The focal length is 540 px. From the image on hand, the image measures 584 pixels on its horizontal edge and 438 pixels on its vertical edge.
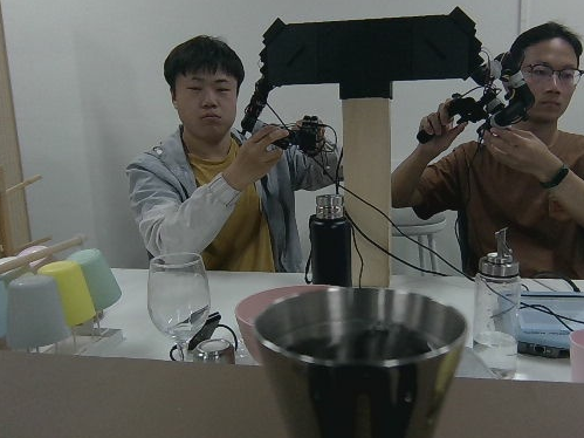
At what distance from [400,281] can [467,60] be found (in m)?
0.473

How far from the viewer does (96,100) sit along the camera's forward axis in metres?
2.539

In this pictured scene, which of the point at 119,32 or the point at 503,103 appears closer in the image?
the point at 503,103

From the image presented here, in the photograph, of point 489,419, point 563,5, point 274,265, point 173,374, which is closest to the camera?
point 489,419

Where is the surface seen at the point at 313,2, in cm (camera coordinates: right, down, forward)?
(8.9, -90.9, 229.7)

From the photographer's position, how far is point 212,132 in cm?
133.1

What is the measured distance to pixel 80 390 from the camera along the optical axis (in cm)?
53.6

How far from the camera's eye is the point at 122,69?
2.493 metres

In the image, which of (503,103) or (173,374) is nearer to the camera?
(173,374)

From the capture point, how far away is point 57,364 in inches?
23.42

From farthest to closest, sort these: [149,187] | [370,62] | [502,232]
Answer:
[149,187], [370,62], [502,232]

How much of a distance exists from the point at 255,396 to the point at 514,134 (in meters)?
0.890

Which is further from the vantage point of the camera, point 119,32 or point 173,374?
point 119,32

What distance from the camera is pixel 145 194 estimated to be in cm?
133.3

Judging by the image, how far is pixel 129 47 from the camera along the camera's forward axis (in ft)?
8.101

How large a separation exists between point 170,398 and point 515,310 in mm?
457

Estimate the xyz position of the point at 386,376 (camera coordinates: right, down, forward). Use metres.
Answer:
(0.021, 0.034, 0.118)

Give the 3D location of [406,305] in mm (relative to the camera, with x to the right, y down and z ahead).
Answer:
(33, 25, 154)

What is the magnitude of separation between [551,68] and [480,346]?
0.886 meters

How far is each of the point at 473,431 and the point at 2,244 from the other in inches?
35.72

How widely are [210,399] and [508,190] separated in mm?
1171

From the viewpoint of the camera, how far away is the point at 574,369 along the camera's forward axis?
0.653 m

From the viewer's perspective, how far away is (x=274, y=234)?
4.812 ft
